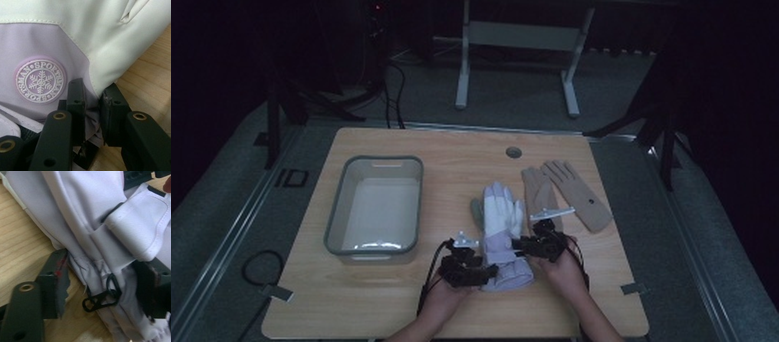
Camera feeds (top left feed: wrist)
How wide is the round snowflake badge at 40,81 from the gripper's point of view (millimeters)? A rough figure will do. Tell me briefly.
Around 25 millimetres across.
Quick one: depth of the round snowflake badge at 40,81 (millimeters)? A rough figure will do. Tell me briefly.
Looks like 83 millimetres.
